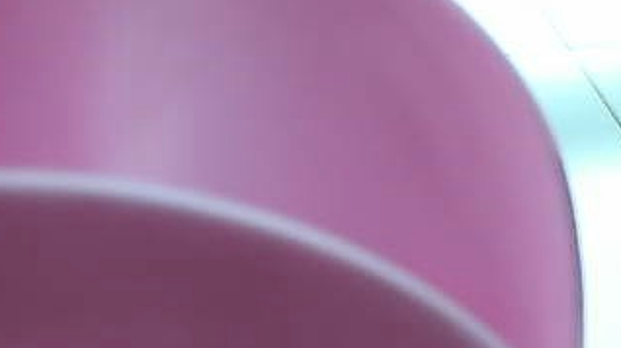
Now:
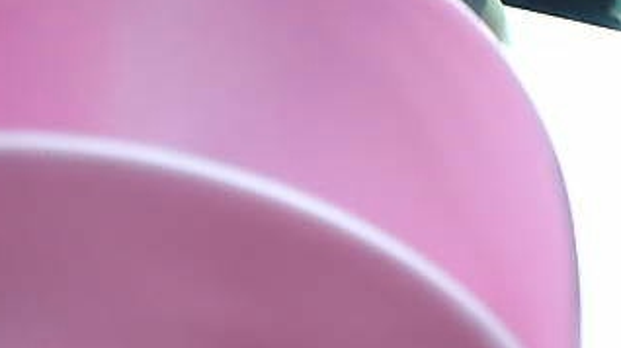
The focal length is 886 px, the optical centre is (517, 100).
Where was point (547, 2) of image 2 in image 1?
out of view
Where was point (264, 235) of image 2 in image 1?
moved
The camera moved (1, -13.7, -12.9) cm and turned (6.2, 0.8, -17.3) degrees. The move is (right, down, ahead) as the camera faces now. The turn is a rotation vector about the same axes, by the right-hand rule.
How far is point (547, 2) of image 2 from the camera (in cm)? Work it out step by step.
Same point in image 1: out of view, so can't triangulate
Depth ≈ 324.1 cm
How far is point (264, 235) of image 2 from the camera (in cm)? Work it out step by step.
Same point in image 1: it moved, so can't triangulate
Depth ≈ 7.5 cm
